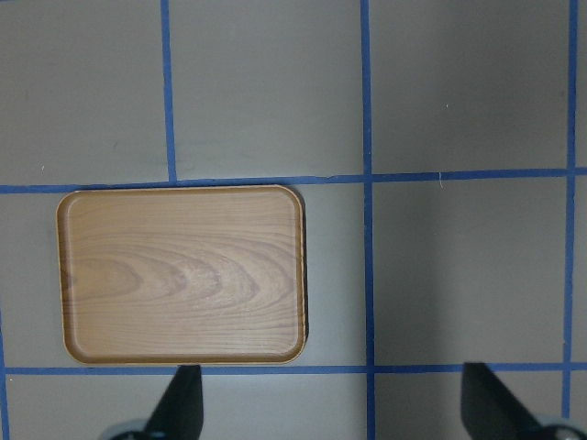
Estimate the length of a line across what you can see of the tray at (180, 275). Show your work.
Physical span ≈ 31.4 cm
Edge pixels: (60, 280), (304, 273)
Span in pixels = √((304 - 60)² + (280 - 273)²) = 244 px
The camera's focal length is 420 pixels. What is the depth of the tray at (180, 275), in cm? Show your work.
Depth = focal length · physical span / span in pixels = 420 · 31.4 / 244 = 54.0 cm
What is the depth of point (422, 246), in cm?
52.2
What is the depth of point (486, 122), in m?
0.508
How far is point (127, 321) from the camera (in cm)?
54.5
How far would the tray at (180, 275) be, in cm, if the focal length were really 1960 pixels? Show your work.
Depth = focal length · physical span / span in pixels = 1960 · 31.4 / 244 = 252.2 cm
